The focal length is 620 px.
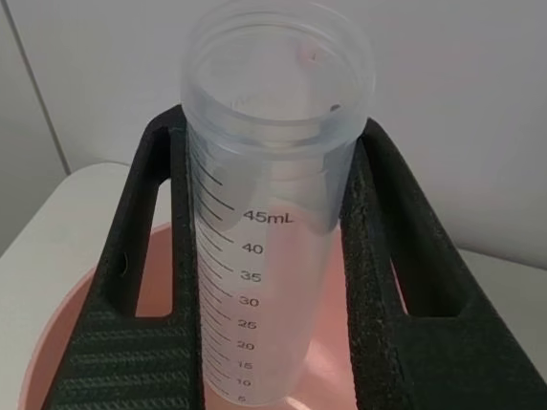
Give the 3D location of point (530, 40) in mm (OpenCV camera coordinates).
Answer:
(97, -63, 240)

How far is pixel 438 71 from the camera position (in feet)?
0.86

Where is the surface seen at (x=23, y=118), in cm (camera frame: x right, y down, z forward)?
(-16.1, -5.6, 38.0)

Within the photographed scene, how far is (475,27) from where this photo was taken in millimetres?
242

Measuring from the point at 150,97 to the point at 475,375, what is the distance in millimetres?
281

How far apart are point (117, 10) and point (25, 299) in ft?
0.54

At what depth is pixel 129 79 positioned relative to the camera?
1.061ft

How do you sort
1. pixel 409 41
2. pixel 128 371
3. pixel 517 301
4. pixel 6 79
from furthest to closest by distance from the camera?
pixel 6 79
pixel 517 301
pixel 409 41
pixel 128 371

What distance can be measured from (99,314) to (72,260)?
0.936 feet

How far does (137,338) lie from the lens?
77 mm

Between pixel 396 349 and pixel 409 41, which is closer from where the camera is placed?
pixel 396 349

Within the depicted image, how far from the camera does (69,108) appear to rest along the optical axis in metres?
0.36

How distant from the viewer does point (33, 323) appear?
32.2 centimetres

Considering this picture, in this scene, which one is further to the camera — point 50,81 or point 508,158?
point 50,81

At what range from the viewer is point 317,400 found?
0.889ft

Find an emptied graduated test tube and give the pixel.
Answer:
(268,210)

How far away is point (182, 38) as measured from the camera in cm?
29.1

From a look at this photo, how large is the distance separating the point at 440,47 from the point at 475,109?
0.04 meters
